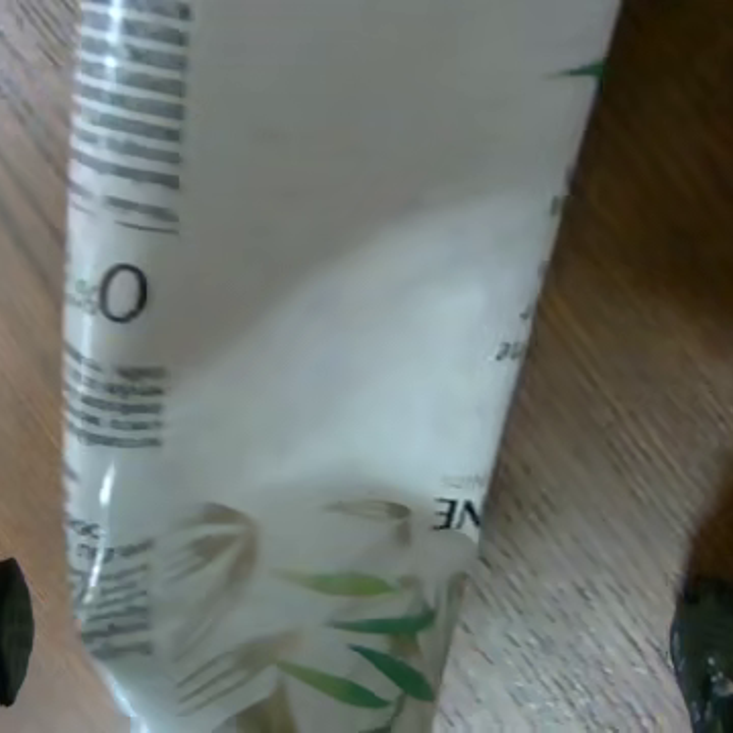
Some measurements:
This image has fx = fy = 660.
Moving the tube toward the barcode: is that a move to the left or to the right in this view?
Left.
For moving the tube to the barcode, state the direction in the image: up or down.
Up.
